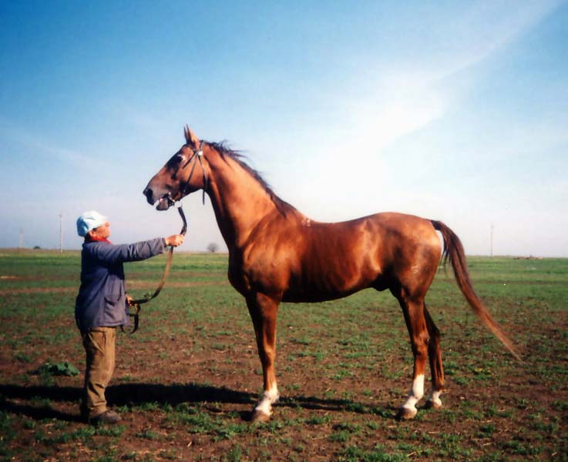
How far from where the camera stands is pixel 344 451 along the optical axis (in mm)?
3930

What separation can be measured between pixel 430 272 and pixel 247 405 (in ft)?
9.92

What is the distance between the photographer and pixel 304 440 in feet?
13.9

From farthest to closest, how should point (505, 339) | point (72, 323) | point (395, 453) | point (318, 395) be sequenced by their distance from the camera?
1. point (72, 323)
2. point (318, 395)
3. point (505, 339)
4. point (395, 453)

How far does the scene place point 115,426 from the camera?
15.1 ft

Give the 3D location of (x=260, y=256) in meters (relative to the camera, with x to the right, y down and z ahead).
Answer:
(-0.28, 0.32, 4.84)

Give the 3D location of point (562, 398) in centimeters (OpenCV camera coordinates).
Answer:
(395, 237, 558)

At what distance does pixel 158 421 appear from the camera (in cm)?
480

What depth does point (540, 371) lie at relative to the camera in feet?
23.0

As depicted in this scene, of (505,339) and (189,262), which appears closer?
(505,339)

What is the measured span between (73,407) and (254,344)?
478cm

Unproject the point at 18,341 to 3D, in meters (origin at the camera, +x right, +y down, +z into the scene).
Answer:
(-6.29, 2.62, 9.36)

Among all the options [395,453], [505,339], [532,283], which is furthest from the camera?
[532,283]

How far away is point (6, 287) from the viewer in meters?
21.9

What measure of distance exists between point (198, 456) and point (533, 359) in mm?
7076

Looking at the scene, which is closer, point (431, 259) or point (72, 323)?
point (431, 259)

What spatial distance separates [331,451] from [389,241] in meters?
2.45

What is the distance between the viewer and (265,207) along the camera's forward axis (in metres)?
5.24

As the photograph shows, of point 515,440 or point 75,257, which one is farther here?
point 75,257

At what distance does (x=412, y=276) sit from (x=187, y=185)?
119 inches

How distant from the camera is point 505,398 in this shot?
5.61 meters

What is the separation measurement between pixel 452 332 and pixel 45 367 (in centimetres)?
977

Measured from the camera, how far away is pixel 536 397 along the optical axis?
5637mm
